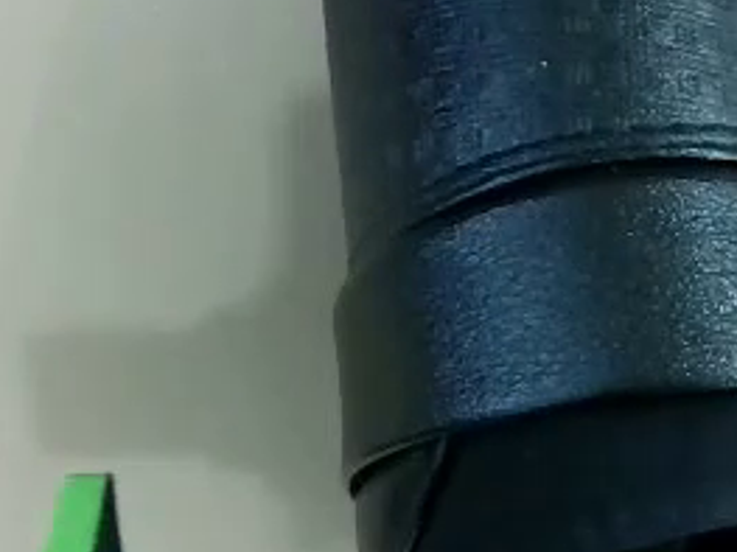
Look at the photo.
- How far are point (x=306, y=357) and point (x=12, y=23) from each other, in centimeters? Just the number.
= 8.1
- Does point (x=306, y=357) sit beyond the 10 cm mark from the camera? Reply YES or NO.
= YES
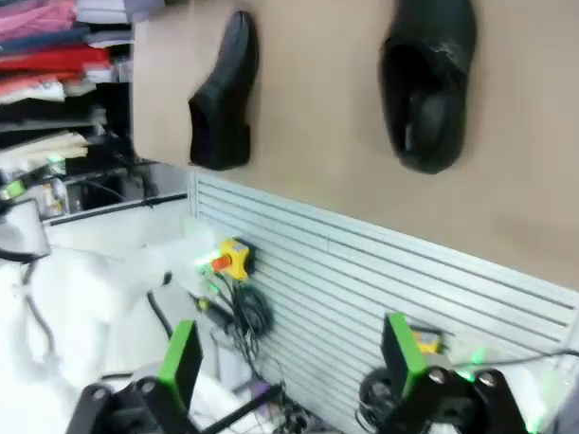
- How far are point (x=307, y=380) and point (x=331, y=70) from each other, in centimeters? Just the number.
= 73.6
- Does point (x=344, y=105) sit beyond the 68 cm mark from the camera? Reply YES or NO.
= NO
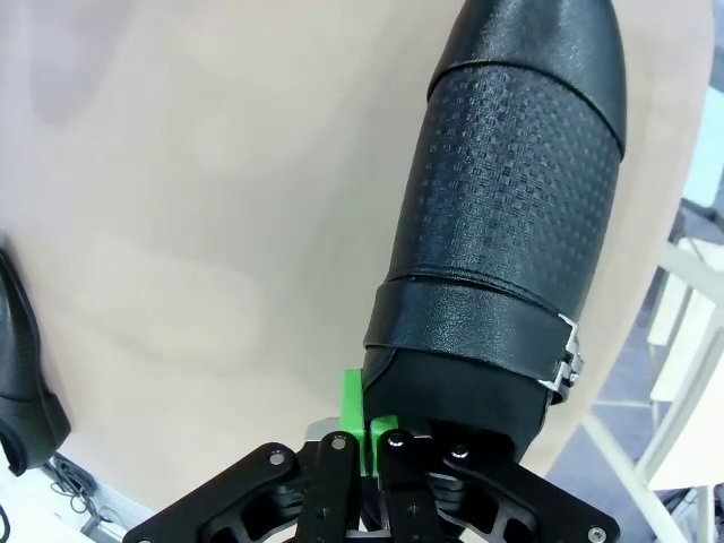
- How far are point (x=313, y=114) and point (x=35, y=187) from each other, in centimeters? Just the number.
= 24.1
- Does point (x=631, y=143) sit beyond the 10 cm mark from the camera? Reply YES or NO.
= YES
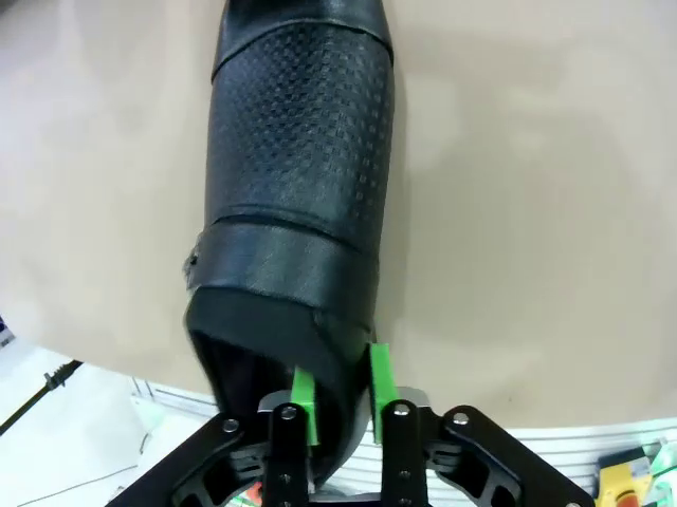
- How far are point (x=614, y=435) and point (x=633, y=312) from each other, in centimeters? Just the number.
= 33.2
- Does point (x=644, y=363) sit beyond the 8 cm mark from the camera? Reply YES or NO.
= YES
